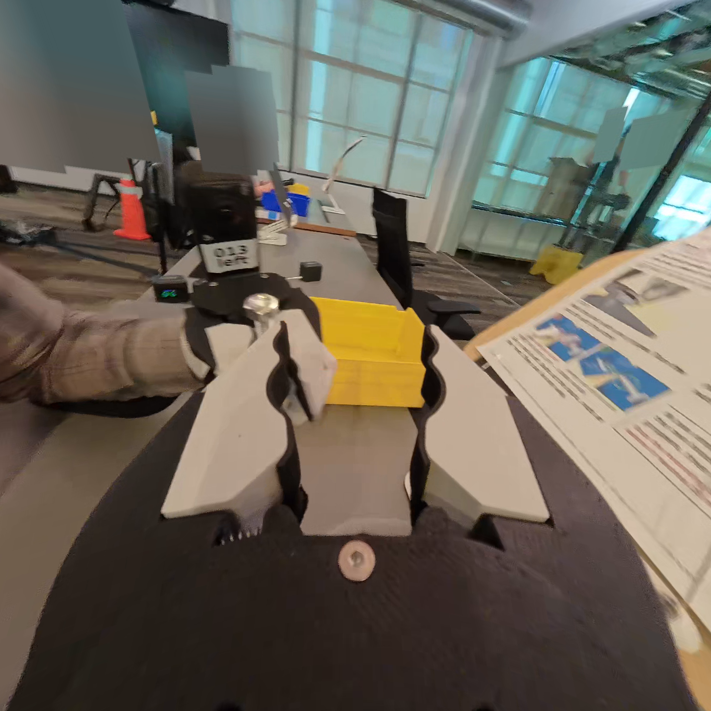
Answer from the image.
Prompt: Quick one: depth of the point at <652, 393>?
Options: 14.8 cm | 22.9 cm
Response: 22.9 cm

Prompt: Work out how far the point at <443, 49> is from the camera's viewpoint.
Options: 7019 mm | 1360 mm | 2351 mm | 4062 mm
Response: 4062 mm

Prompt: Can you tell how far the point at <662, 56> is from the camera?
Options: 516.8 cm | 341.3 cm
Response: 341.3 cm

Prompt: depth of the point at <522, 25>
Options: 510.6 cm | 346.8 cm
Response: 346.8 cm

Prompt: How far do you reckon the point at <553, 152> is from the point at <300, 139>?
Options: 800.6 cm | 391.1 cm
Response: 391.1 cm

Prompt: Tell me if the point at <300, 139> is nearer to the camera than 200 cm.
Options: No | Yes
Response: No

